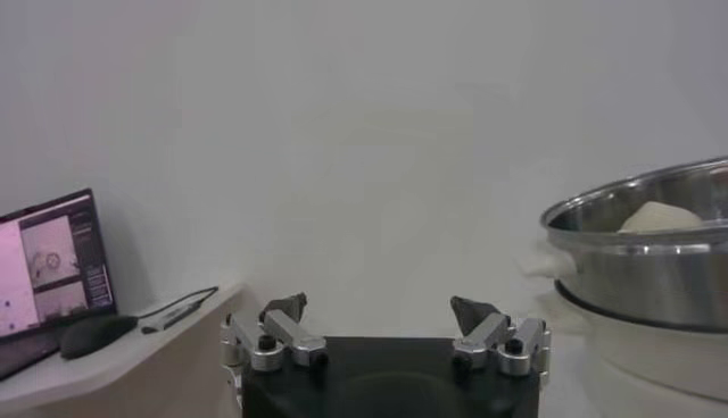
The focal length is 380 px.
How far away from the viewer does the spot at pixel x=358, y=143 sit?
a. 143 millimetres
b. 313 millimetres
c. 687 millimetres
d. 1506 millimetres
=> c
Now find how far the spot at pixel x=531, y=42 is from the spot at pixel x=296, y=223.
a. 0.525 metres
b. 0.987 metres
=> a
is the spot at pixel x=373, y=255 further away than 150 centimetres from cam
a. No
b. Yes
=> a
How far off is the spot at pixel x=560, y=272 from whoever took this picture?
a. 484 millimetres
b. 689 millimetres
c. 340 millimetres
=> c
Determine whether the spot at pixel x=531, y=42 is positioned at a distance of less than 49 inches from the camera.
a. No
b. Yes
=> b
